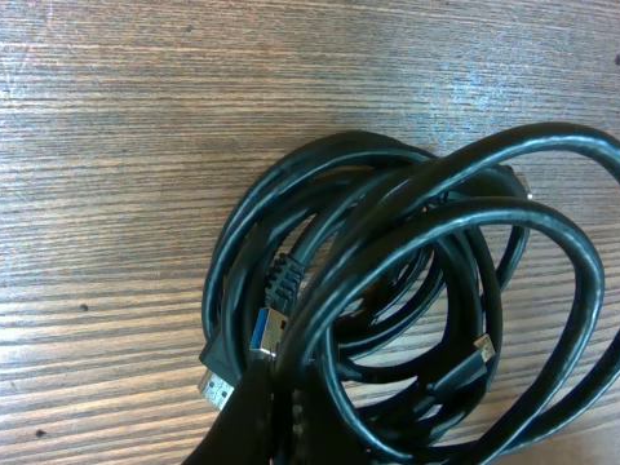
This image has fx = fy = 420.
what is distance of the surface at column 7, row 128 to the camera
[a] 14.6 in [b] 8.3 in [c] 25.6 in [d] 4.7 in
[d]

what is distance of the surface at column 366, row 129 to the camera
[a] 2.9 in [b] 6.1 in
[b]

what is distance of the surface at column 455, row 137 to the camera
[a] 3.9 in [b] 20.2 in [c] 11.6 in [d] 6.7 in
[d]

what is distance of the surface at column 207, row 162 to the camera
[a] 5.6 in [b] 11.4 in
[a]

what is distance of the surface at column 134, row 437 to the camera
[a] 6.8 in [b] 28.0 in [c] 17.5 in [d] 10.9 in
[a]

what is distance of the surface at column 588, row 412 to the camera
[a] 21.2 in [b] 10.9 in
[b]

